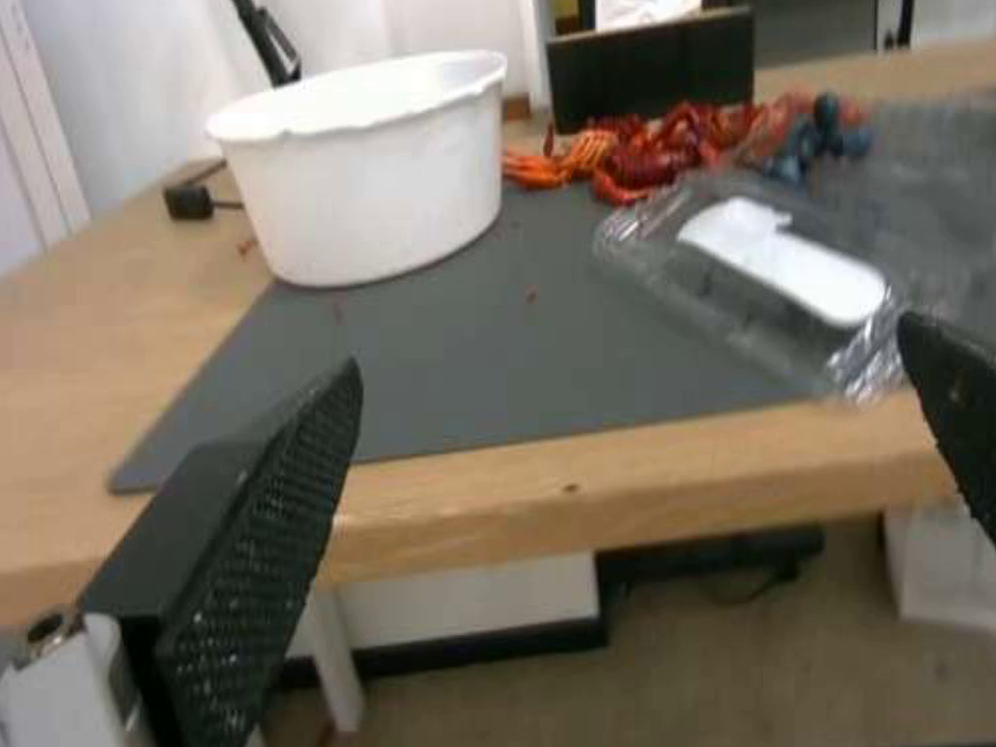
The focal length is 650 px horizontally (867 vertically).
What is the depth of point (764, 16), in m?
2.71
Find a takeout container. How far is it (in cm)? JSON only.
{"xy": [365, 165], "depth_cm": 41.7}
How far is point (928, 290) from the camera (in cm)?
31.9
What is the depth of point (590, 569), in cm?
113.1
